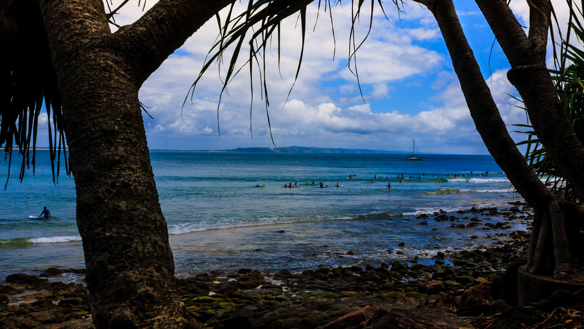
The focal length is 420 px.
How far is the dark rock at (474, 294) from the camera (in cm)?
506.2
